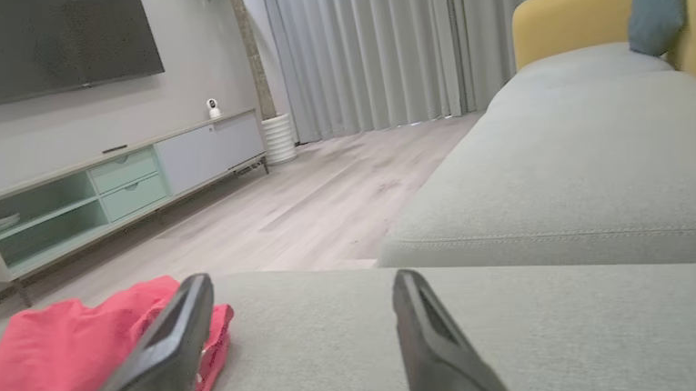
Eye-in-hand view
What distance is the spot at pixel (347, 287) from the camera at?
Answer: Maybe 47.2 centimeters.
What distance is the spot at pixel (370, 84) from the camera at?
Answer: Maybe 400.0 centimeters.
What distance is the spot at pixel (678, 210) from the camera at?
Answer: Maybe 54.2 centimeters.
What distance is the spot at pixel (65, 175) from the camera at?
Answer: Maybe 202.3 centimeters.
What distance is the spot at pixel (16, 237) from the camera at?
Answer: Maybe 185.3 centimeters.
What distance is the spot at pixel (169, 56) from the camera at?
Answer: Maybe 311.3 centimeters.
